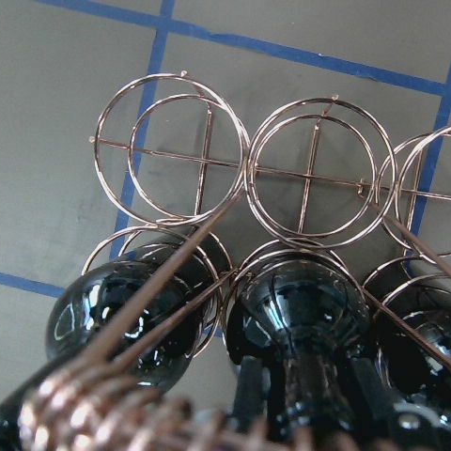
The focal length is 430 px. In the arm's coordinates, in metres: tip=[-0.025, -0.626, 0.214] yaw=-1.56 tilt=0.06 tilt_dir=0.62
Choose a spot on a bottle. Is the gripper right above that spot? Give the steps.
Bottle: pixel (100, 303)
Where the gripper would land: (297, 283)
Error right in the image ≈ -0.095 m
Error up in the image ≈ 0.022 m (measured in the arm's xy plane; from this camera angle, the point appears below the landing spot)
Image right, in the arm's axes = (cos(yaw), sin(yaw)) = (cos(-1.56), sin(-1.56)) = (0.011, -1.000)
Image up, in the arm's axes = (-sin(yaw), cos(yaw)) = (1.000, 0.011)
Move = error right × image right + error up × image up = -0.095 × (0.011, -1.000) + 0.022 × (1.000, 0.011) = (0.021, 0.095) m
Goal = tip + move = (-0.025, -0.626) + (0.021, 0.095) = (-0.004, -0.531) m
Length of the move = √(0.021² + 0.095²) = 0.097 m
Lined up (within 0.02 m)? 0.097 ≥ 0.02, so no
